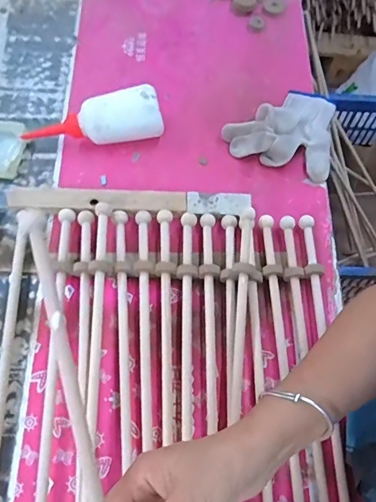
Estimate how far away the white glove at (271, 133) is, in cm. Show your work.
Edge pixels: (222, 138), (332, 139)
Actual span ~ 15.1 cm
Apparent span = sqrt((332 - 222)**2 + (139 - 138)**2) = 110 px
Focal length ~ 400 px
Depth = focal length * actual span / apparent span = 400 * 15.1 / 110 = 54.9 cm
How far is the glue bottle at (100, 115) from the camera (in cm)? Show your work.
Edge pixels: (19, 136), (160, 109)
Actual span ~ 18.4 cm
Apparent span = sqrt((160 - 19)**2 + (136 - 109)**2) = 144 px
Depth = focal length * actual span / apparent span = 400 * 18.4 / 144 = 51.1 cm
